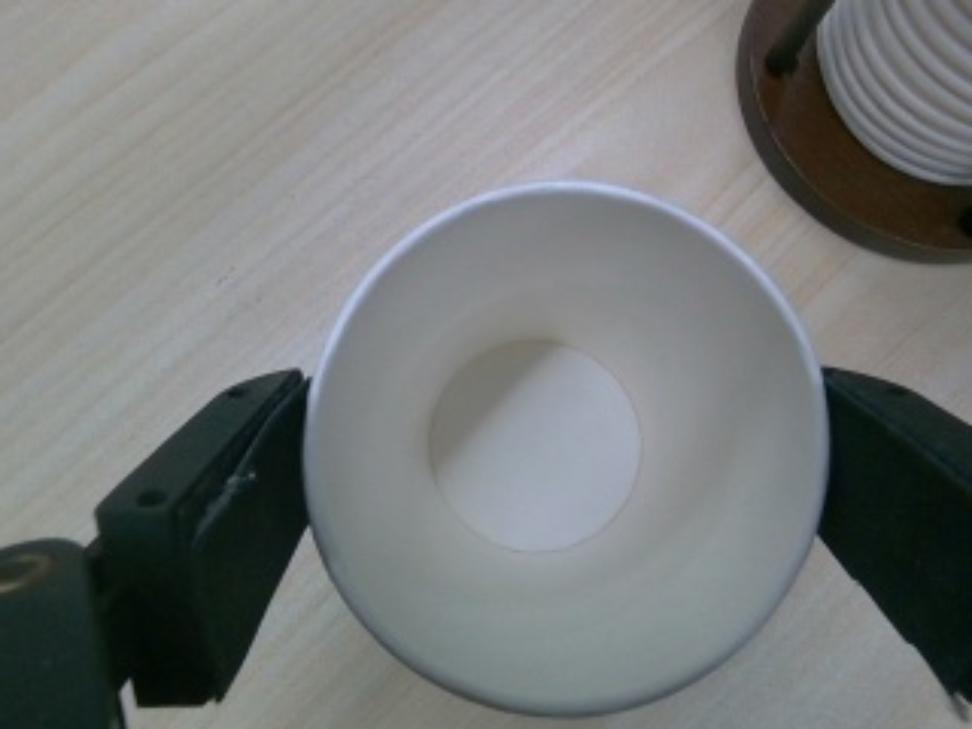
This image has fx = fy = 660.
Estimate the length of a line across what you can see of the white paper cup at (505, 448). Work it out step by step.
True span ≈ 6.8 cm
Edges: (308, 448), (827, 448)
Span in pixels = 827 − 308 = 519 px
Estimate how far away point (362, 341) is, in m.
0.09
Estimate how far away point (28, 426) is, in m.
0.17
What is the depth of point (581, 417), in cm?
13.9
